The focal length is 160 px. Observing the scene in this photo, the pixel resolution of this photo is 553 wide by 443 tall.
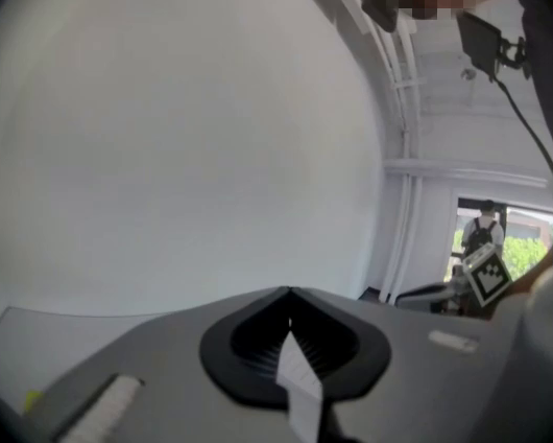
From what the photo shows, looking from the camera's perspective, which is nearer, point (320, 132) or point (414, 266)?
point (320, 132)

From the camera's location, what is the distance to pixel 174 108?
29.1 centimetres

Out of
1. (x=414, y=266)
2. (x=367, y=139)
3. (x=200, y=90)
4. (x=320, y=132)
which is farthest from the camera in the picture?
(x=414, y=266)

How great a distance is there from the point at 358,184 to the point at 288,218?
757 mm

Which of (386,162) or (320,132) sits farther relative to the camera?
(386,162)

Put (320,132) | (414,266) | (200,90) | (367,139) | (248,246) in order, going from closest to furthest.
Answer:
(200,90), (248,246), (320,132), (367,139), (414,266)

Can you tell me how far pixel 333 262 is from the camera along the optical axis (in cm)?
97.2

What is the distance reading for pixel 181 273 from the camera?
377 mm

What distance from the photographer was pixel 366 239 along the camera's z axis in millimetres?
1437

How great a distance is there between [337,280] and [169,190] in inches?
45.41

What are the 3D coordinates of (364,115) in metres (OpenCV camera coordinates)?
(0.702, -0.856, 1.009)

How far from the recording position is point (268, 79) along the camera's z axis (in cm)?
43.0

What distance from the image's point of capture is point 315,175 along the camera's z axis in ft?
2.25

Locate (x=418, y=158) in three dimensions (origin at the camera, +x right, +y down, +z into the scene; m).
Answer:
(1.684, -0.746, 1.379)

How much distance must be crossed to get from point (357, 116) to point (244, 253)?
1168mm

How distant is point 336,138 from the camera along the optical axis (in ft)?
2.51

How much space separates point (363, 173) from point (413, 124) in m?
1.27

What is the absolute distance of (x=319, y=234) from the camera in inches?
31.33

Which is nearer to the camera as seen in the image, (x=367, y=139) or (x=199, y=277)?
(x=199, y=277)

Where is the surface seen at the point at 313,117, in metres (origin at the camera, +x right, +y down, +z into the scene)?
(0.161, -0.463, 0.609)

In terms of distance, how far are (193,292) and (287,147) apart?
565 millimetres

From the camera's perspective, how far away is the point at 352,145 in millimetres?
908

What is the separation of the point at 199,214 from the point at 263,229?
220 mm
